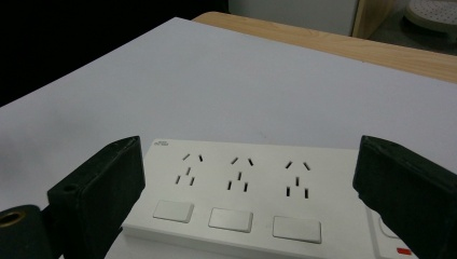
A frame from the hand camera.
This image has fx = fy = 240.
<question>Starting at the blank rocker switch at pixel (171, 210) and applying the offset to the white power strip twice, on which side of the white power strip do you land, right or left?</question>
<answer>Right</answer>
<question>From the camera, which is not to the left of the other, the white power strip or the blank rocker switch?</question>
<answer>The white power strip</answer>
